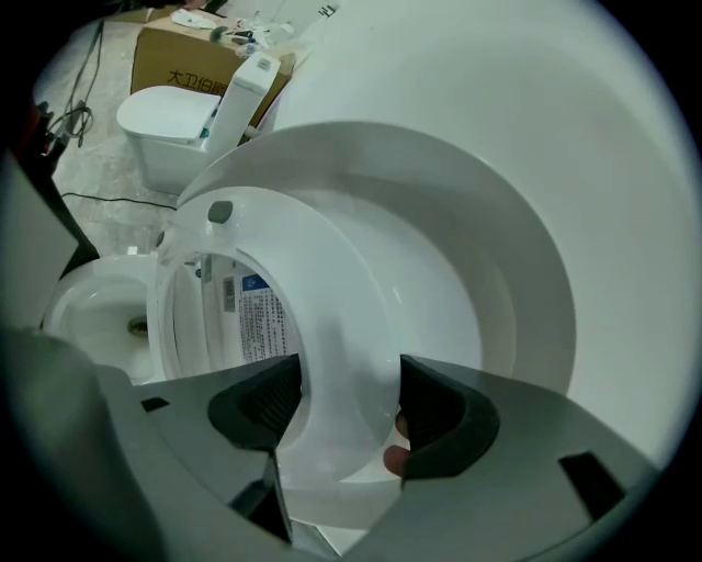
camera to the spot at x=253, y=283 distance pls 17.5 centimetres
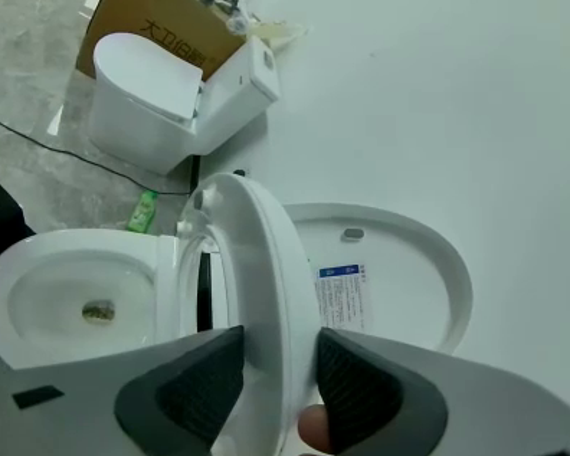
camera to the spot at x=87, y=239 distance pls 38.4 centimetres
